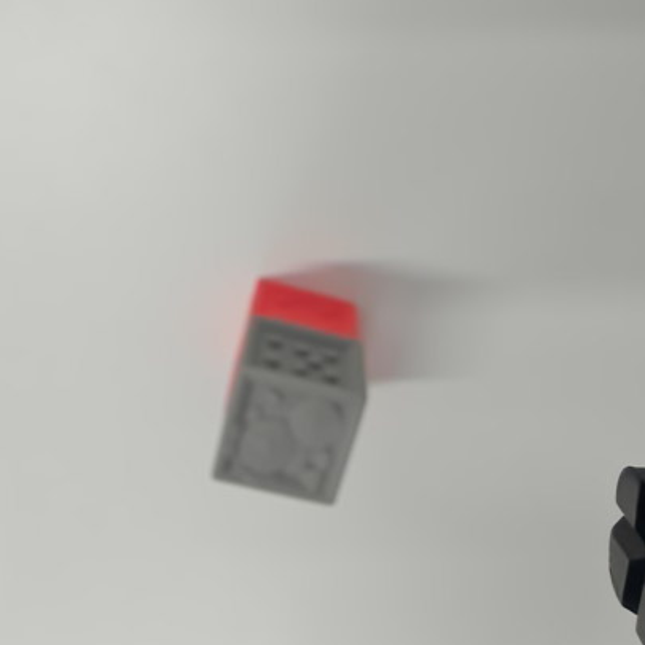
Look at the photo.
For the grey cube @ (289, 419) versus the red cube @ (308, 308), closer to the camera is the grey cube.
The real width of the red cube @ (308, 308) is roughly 5.3 cm.
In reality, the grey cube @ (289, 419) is 5.3 cm wide.
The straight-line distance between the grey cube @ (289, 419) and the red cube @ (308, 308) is 8.8 cm.
